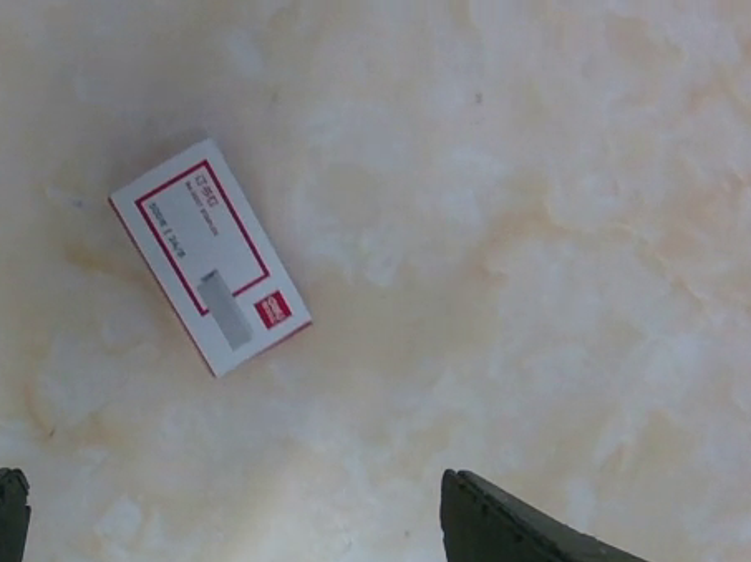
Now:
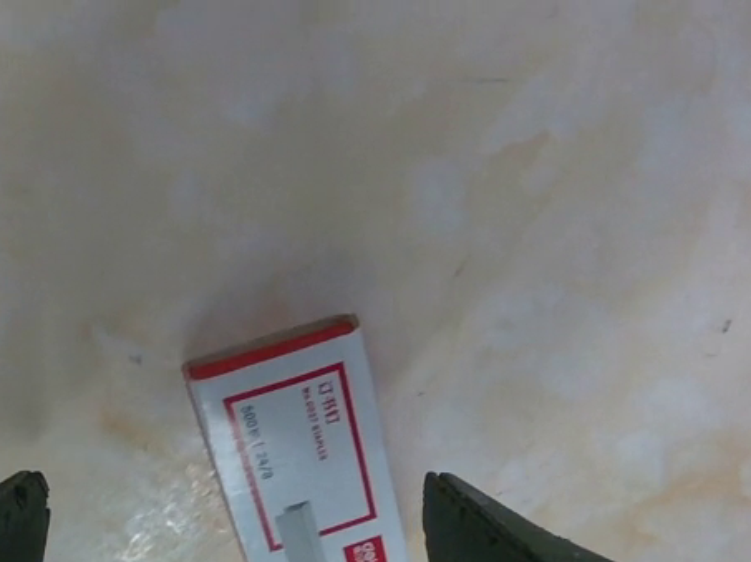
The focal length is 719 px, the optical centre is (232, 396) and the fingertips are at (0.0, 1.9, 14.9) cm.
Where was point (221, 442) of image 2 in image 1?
[141, 234]
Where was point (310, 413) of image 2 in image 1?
[196, 200]
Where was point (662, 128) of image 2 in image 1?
out of view
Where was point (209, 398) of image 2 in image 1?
[124, 202]
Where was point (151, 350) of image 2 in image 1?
[86, 195]
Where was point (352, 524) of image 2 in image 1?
[254, 284]
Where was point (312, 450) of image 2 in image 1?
[206, 228]
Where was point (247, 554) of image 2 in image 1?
[186, 324]
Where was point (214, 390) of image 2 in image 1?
[126, 195]
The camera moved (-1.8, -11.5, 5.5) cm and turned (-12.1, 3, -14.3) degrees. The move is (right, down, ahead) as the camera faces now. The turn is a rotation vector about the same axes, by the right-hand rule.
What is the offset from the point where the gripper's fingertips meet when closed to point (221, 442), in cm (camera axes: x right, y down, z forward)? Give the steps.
In image 1: (141, 234)
Lens distortion: small
With the camera's turn undone = (141, 234) rotated by (12.1, -3, 14.3) degrees = (161, 39)
Parallax in y = 39 - 442 = -403 px
Pixels from centre = 39 - 396 = -357 px
Depth = (focal length * move down - pixels from centre * move ahead) / parallax = (719 * (-11.5) - (-357) * 5.5) / (-403) = (-8268.5 - (-1963.5)) / (-403) = -6305 / (-403) = 15.6 cm
Right of the camera = (x - centre x) * depth / focal length = (221 - 232) * 15.6 / 719 = -0.2 cm
Down from the camera = (y - centre y) * depth / focal length = (442 - 396) * 15.6 / 719 = 1.0 cm
Offset = (right, down, depth) - fingertips = (-0.2, 1.0, 15.6) - (0.0, 1.9, 14.9) = (-0.2, -0.9, 0.7) cm
Between the fingers? maybe
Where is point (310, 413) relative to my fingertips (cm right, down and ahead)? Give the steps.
In image 1: (196, 200)
Lens distortion: small
With the camera's turn undone = (196, 200) rotated by (12.1, -3, 14.3) degrees = (228, 17)
Parallax in y = 17 - 413 = -396 px
Pixels from centre = 17 - 396 = -379 px
Depth = (focal length * move down - pixels from centre * move ahead) / parallax = (719 * (-11.5) - (-379) * 5.5) / (-396) = (-8268.5 - (-2084.5)) / (-396) = -6184 / (-396) = 15.6 cm
Right of the camera = (x - centre x) * depth / focal length = (310 - 232) * 15.6 / 719 = 1.7 cm
Down from the camera = (y - centre y) * depth / focal length = (413 - 396) * 15.6 / 719 = 0.4 cm
Offset = (right, down, depth) - fingertips = (1.7, 0.4, 15.6) - (0.0, 1.9, 14.9) = (1.7, -1.5, 0.7) cm
Between the fingers? no
